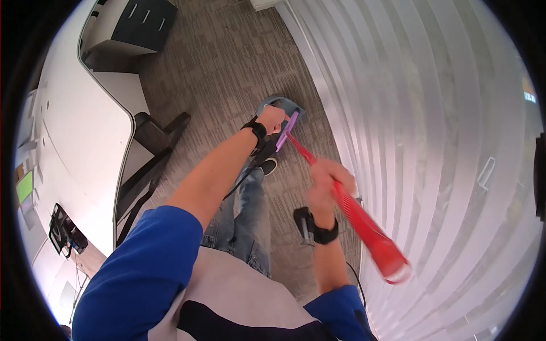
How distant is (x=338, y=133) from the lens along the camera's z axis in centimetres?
112.7

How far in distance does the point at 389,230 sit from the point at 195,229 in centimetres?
103.0

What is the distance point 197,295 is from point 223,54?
4.002ft

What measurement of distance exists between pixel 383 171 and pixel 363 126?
0.26m

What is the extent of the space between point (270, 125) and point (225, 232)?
0.35 metres

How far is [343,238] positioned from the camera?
1552mm

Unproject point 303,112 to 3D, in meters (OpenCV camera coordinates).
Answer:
(0.140, -0.417, 1.081)

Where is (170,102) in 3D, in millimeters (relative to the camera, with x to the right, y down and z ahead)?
(-774, -516, 955)

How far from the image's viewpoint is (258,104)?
1037 mm

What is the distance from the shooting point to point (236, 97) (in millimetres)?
1015

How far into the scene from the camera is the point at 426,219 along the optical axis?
1.629 ft

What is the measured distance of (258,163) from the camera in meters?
0.37

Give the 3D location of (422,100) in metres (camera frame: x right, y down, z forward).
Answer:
(0.424, -0.231, 0.359)

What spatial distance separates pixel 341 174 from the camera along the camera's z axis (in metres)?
0.24

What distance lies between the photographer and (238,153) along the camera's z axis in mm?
292

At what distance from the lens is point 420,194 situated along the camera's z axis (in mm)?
519
